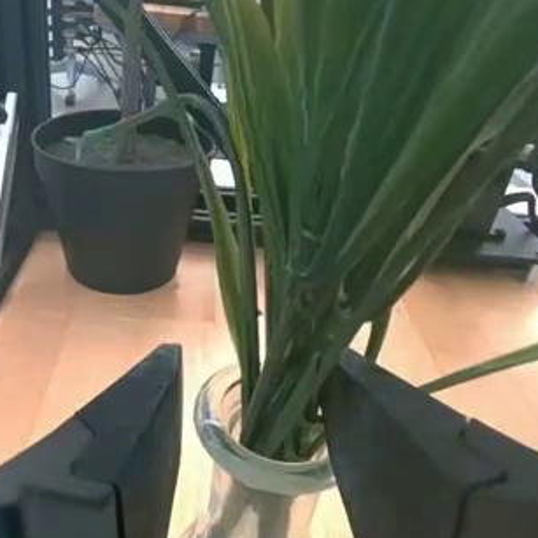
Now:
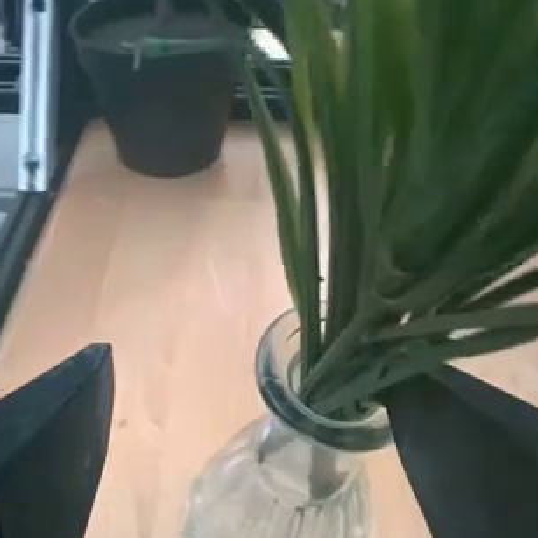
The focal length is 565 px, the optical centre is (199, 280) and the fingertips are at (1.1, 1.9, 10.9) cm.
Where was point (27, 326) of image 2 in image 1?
out of view
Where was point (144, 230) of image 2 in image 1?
[91, 347]
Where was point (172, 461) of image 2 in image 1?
out of view
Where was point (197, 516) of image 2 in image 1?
out of view
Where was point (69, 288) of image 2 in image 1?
[6, 401]
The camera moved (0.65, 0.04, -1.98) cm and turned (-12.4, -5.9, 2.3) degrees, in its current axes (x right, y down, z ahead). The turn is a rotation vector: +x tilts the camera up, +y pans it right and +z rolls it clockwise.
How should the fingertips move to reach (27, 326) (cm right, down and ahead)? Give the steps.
Match in image 1: out of view, so can't triangulate
Depth ~ 31.0 cm
Right of the camera = (x - centre x) * depth / focal length = (27 - 199) * 31.0 / 565 = -9.4 cm
Down from the camera = (y - centre y) * depth / focal length = (326 - 280) * 31.0 / 565 = 2.5 cm
From the fingertips = (right, down, depth) - fingertips = (-9.4, 2.5, 31.0) - (1.1, 1.9, 10.9) = (-10.5, 0.6, 20.1) cm
Between the fingers? no
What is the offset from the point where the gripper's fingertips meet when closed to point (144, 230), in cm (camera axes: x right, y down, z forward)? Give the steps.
Match in image 1: (91, 347)
Lens distortion: small
Corrected for the turn = (91, 347) rotated by (12.4, 5.9, -2.3) degrees = (151, 227)
Shift in x = 151 - 144 = 7 px, too small to triangulate
Depth ~ 36.4 cm
Right of the camera = (x - centre x) * depth / focal length = (144 - 199) * 36.4 / 565 = -3.5 cm
Down from the camera = (y - centre y) * depth / focal length = (230 - 280) * 36.4 / 565 = -3.2 cm
From the fingertips = (right, down, depth) - fingertips = (-3.5, -3.2, 36.4) - (1.1, 1.9, 10.9) = (-4.6, -5.1, 25.5) cm
Between the fingers? no
